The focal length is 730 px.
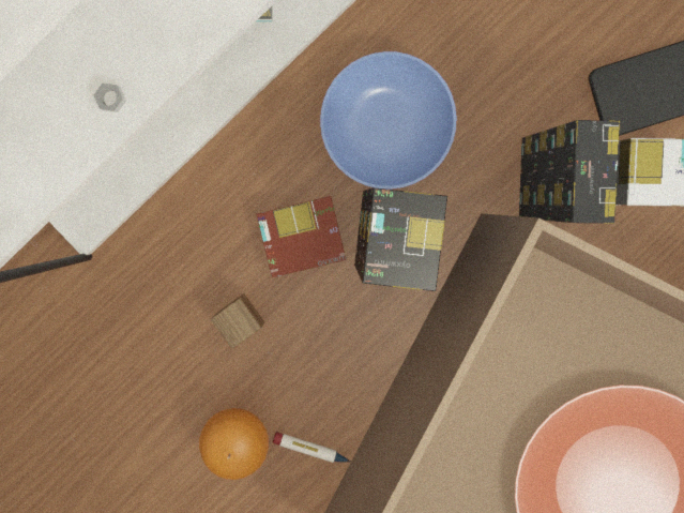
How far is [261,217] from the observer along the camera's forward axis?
2.562 feet

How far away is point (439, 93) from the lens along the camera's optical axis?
77.8 cm

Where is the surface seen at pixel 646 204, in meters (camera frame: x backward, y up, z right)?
(-0.664, 0.047, 0.271)

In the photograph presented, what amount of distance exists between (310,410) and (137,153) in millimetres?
347

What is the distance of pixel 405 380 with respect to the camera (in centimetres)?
77.1

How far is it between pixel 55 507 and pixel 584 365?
0.628m

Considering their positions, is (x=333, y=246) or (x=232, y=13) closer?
(x=232, y=13)

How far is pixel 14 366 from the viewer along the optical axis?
817 millimetres

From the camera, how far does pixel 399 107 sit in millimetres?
800

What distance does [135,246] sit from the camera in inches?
31.87

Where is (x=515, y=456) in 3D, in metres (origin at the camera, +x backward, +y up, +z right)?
(-0.834, -0.227, 0.196)

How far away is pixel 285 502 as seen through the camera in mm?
836

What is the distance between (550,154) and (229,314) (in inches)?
14.35

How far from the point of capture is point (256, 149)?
0.804m

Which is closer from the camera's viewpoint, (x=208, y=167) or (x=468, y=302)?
(x=468, y=302)

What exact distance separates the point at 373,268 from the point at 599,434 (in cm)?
37.7
